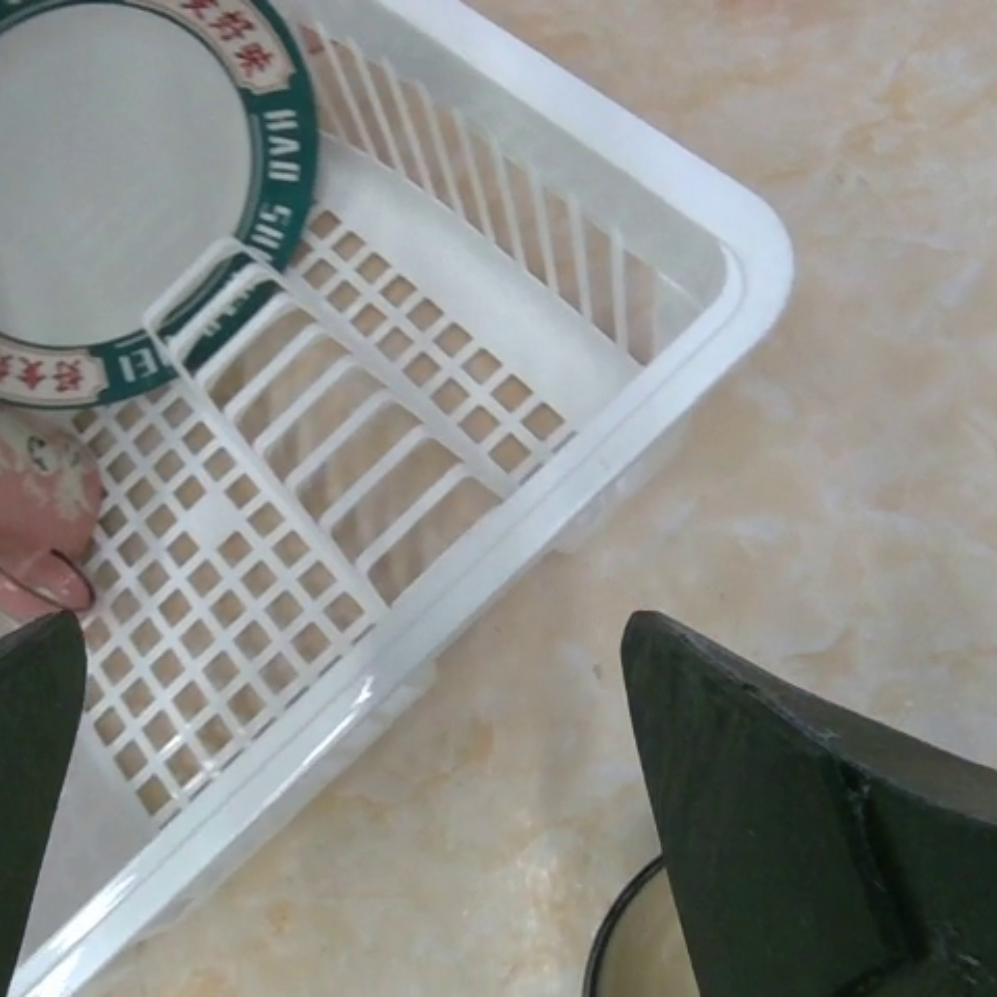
Q1. In the camera view, which way is the teal-rimmed plate near (x=92, y=125) from the dish rack near (x=532, y=285): left or right?
A1. left

Q2. For reaching the dish rack near (x=532, y=285), does the teal-rimmed plate near (x=92, y=125) go up or down in the picture?
A2. down

